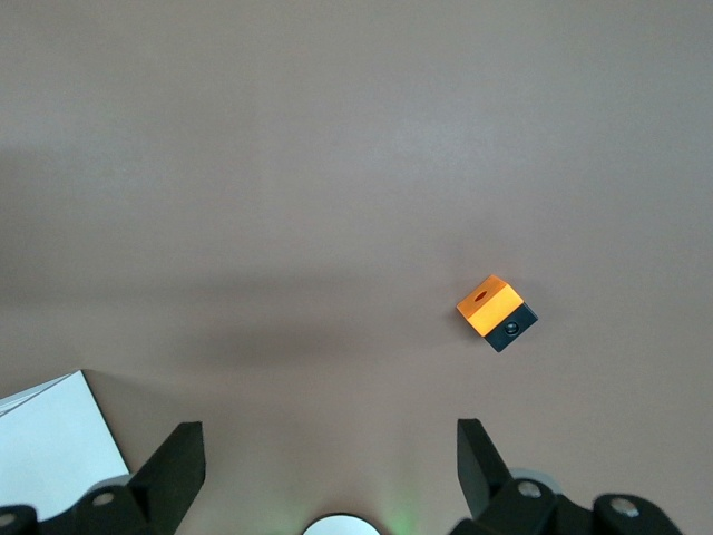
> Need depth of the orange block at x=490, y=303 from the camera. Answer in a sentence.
It's roughly 0.568 metres from the lens.
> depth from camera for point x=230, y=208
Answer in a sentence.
I'd estimate 0.623 metres.
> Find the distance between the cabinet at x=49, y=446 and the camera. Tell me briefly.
Approximately 0.559 metres.
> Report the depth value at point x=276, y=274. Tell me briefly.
0.639 metres, roughly.
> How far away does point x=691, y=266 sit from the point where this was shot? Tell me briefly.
Approximately 0.624 metres.
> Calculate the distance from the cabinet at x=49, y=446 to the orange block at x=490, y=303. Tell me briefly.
Looks like 0.608 metres.
